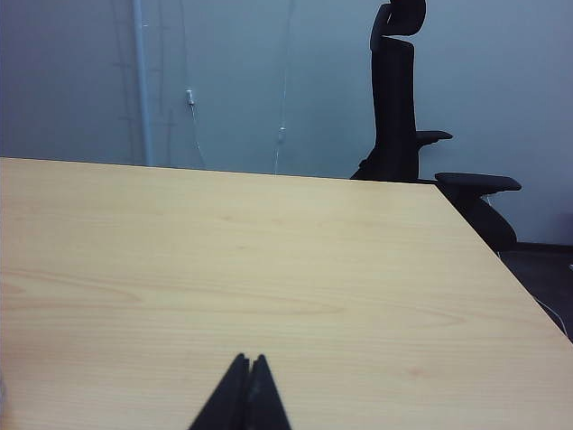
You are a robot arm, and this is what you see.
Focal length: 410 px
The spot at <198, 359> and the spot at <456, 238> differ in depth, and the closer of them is the spot at <198, 359>.
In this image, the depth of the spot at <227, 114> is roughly 187cm.
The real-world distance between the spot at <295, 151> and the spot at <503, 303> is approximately 156cm.
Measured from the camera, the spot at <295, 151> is 192cm away.
